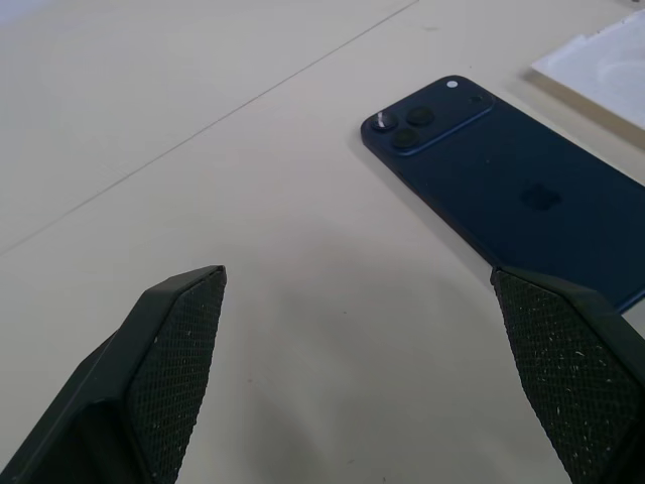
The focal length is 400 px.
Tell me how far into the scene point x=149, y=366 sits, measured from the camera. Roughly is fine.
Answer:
Depth: 6 cm.
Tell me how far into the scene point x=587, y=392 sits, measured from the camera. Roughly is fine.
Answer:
Depth: 7 cm.
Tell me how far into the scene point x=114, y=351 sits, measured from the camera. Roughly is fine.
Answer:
Depth: 6 cm.
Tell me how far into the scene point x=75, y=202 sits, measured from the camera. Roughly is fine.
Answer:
Depth: 25 cm.
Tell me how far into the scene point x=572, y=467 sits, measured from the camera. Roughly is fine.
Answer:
Depth: 7 cm.
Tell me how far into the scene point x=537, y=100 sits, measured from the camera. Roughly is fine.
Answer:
Depth: 22 cm.
